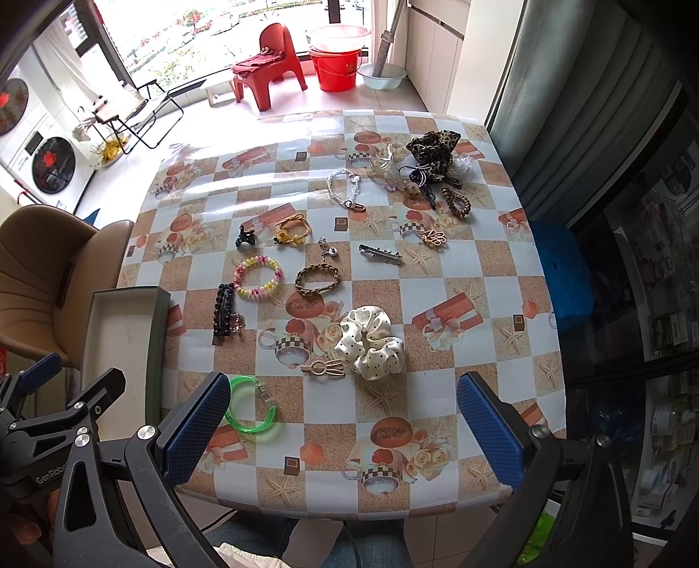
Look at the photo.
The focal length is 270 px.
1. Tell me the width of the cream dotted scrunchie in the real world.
7.0 cm
